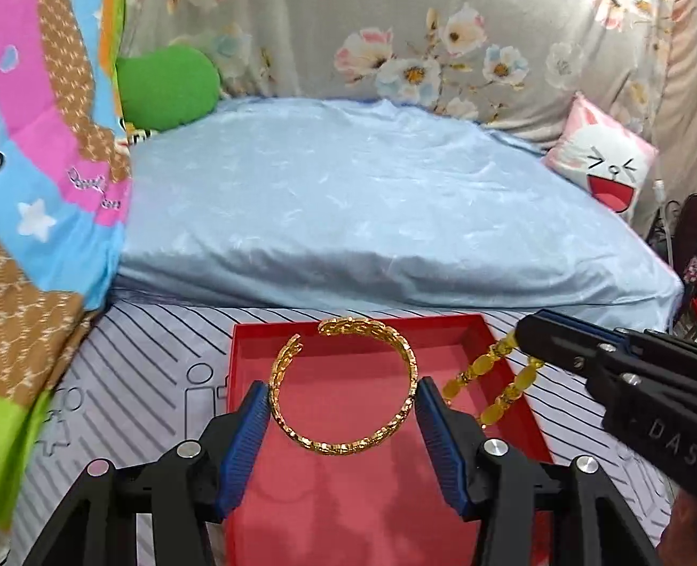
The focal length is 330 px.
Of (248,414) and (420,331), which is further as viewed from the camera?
(420,331)

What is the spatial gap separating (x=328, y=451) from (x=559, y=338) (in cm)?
10.4

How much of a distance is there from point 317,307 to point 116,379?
0.840 ft

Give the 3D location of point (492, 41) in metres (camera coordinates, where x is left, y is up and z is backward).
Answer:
(-0.474, 0.795, -0.780)

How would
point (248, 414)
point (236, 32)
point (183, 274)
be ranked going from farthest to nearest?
1. point (236, 32)
2. point (183, 274)
3. point (248, 414)

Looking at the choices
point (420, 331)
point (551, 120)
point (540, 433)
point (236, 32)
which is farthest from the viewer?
point (551, 120)

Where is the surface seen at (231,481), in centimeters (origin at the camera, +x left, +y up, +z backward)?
(2.9, -5.0, -6.8)

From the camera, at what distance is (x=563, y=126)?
92.1 centimetres

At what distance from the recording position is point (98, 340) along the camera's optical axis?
0.916 feet

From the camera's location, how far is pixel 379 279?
16.10 inches

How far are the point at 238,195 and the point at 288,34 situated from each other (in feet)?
2.31

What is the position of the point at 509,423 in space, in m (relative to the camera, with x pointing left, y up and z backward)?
(-0.146, -0.124, -0.251)

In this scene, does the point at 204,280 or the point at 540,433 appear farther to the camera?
the point at 204,280

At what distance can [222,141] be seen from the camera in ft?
2.12

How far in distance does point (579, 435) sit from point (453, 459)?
30.9 centimetres

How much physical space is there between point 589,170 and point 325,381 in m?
1.07

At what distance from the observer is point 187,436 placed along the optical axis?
23.0 cm

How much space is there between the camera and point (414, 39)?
80.6 cm

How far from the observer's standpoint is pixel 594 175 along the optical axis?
804 millimetres

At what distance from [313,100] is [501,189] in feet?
2.13

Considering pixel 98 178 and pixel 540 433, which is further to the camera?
pixel 98 178

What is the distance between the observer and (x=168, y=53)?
67.3 cm

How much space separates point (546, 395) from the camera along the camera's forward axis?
29.6cm
